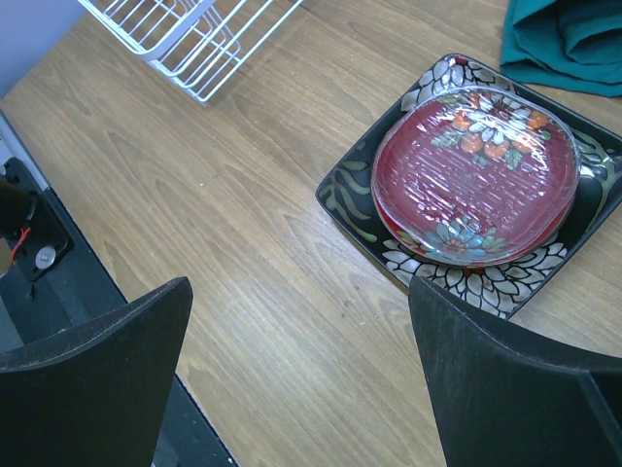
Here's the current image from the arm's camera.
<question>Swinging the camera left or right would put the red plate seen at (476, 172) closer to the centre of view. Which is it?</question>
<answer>right</answer>
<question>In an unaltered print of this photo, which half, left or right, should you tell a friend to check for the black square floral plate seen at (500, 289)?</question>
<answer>right</answer>
